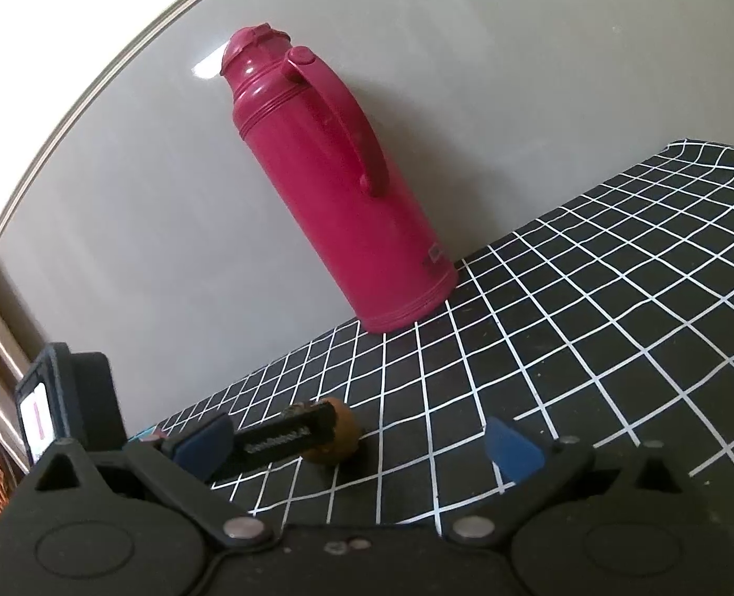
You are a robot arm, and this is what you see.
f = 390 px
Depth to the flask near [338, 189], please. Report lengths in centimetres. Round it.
Somewhere near 38 centimetres.
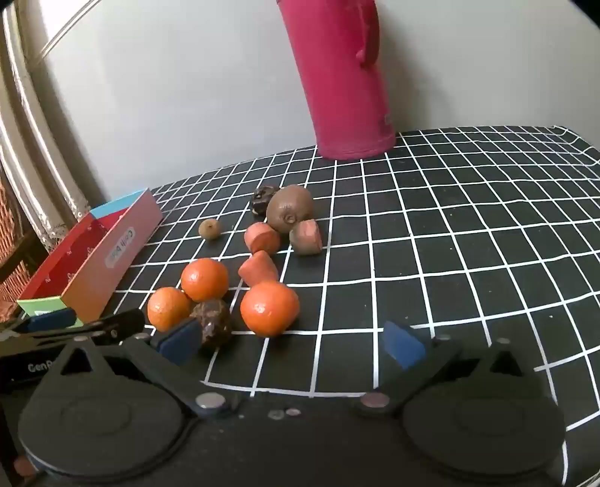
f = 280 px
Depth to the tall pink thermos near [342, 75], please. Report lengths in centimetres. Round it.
Somewhere near 32 centimetres.
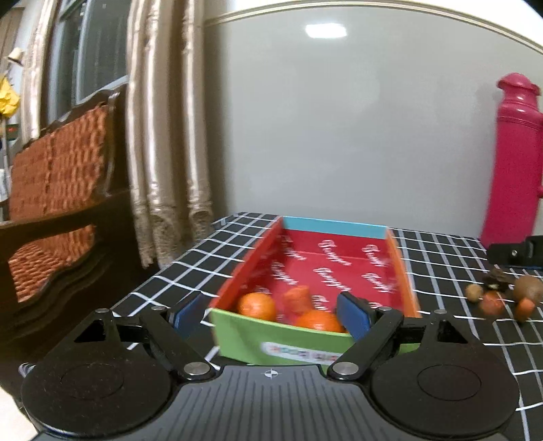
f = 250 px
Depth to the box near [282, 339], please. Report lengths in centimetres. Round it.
Somewhere near 18 centimetres.
